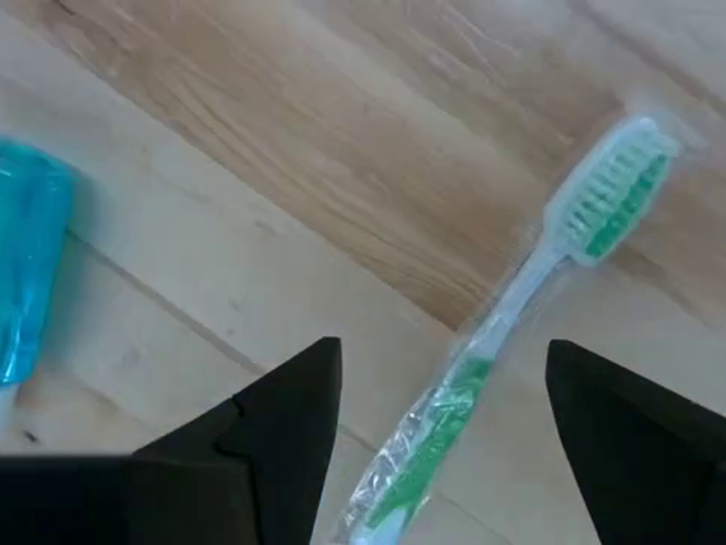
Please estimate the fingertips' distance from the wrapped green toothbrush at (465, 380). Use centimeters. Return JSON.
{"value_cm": 3}

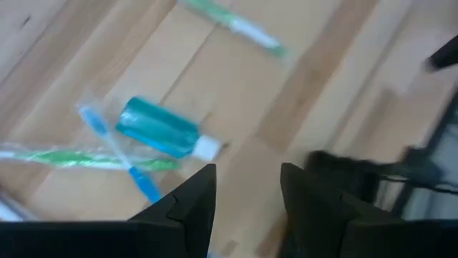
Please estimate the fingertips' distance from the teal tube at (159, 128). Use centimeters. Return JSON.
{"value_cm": 12}

